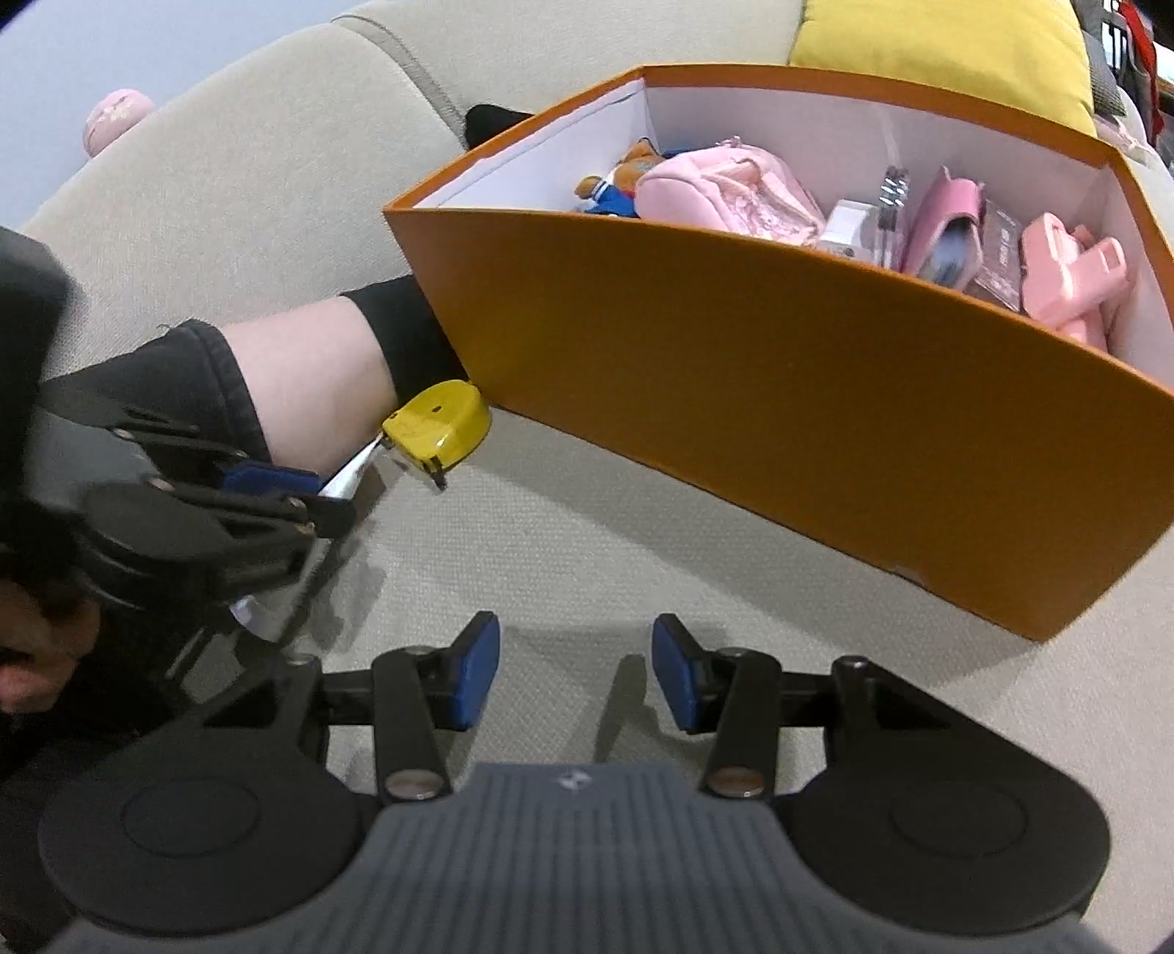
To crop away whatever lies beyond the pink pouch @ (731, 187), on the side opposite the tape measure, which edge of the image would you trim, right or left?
Right
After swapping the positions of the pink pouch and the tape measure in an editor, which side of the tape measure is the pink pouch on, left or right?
Left
